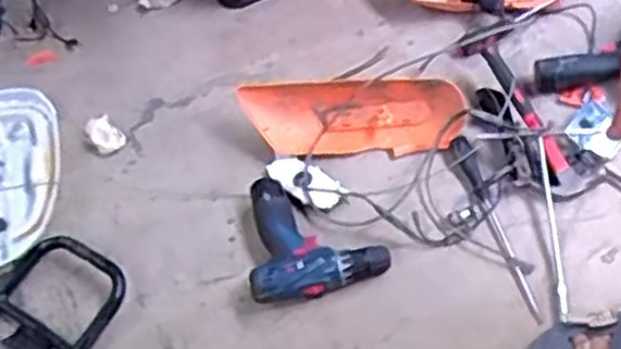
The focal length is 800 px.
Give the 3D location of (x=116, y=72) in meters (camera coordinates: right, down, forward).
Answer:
(-0.322, -0.176, 1.412)

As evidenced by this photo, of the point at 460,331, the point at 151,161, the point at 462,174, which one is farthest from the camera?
the point at 151,161

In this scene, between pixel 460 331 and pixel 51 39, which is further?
pixel 51 39

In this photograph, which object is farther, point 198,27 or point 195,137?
point 198,27

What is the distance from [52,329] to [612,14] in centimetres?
98.2

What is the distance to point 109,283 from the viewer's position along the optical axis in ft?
3.703

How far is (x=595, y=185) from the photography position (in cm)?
108.5

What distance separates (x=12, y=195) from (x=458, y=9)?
754 millimetres

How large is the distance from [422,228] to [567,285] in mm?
208

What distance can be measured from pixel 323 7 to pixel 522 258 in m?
0.644

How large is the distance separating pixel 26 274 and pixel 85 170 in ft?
0.593

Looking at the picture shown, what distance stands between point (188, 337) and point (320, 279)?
0.590 ft

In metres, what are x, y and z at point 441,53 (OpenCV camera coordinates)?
(0.212, -0.195, 1.276)

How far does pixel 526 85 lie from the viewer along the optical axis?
4.017 ft

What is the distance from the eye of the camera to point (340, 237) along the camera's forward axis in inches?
43.51

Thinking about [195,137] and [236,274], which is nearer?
[236,274]

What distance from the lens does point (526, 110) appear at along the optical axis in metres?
1.152

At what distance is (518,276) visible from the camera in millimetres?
1040

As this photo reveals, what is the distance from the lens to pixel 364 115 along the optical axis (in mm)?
1216

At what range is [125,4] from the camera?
1.521 m

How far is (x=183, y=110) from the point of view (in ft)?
4.387

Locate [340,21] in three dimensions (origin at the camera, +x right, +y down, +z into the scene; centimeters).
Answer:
(5.6, -27.7, 143.8)

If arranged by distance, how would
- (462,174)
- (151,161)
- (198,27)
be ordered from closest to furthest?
(462,174)
(151,161)
(198,27)
